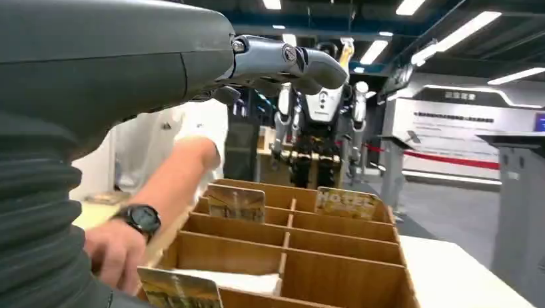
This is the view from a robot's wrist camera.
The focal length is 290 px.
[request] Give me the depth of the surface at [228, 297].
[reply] ~21.6 centimetres
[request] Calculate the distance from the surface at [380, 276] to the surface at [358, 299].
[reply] ~2.9 centimetres
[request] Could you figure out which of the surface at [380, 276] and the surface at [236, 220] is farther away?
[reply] the surface at [236, 220]
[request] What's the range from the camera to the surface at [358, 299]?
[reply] ~25.4 centimetres
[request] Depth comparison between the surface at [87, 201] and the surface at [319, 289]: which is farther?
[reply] the surface at [87, 201]
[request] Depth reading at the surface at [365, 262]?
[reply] ~25.1 centimetres
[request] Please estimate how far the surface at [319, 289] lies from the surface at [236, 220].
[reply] ~10.1 centimetres
